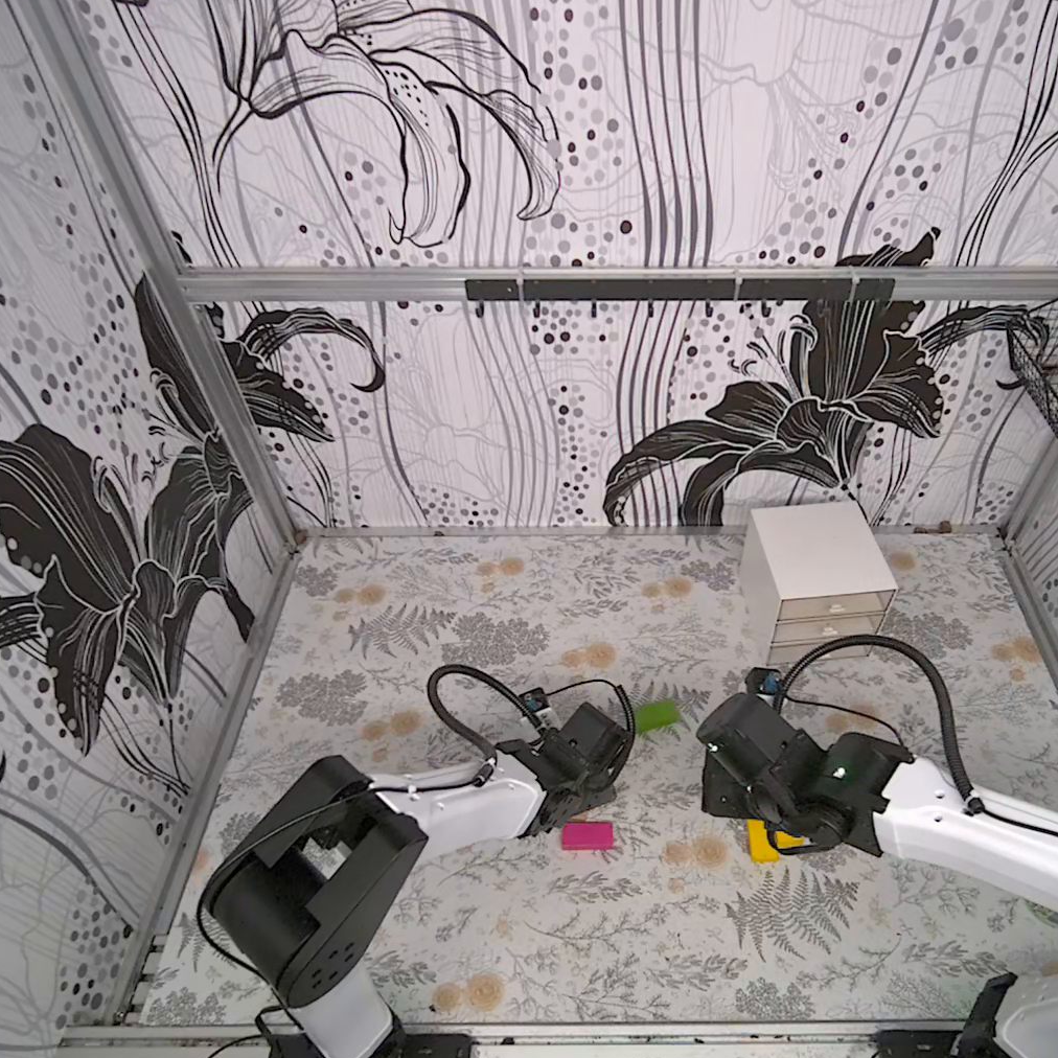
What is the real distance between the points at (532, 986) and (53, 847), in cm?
50.7
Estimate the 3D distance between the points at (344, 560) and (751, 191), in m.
0.78
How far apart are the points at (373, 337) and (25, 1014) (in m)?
0.84
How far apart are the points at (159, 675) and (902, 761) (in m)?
0.86
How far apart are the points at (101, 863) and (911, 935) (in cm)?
89.6
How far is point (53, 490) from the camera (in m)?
0.75
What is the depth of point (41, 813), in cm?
75.1
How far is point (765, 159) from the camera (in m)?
0.85
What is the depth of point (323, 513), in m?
1.25
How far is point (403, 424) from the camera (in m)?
1.12
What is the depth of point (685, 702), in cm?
103.3
